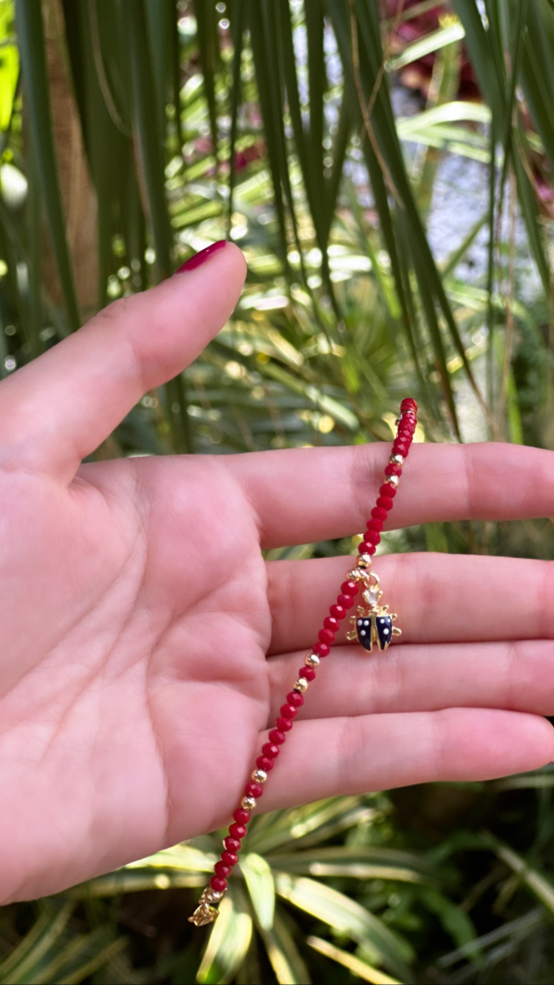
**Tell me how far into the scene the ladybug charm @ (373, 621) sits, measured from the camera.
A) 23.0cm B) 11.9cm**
A

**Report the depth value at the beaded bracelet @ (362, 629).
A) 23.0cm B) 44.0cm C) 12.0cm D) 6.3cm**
A

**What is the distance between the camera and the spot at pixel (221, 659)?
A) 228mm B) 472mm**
A

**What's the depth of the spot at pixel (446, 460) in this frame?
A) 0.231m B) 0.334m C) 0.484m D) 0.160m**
A

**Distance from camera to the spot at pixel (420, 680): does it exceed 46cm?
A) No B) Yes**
A

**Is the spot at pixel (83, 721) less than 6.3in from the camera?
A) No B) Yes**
A

